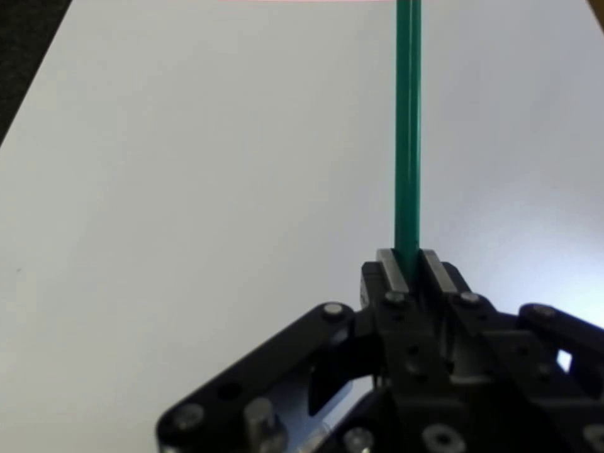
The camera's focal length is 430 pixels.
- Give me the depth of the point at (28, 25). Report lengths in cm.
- Somewhere near 86.3 cm.
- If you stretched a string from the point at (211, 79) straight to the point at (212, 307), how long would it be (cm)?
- It's about 20.9 cm.
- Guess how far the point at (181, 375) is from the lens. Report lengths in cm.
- It's 43.7 cm away.
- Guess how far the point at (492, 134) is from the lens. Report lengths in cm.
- 48.2 cm.
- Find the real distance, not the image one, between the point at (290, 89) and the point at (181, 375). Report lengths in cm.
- The distance is about 29.7 cm.
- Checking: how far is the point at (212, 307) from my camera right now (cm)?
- It's 41.7 cm away.
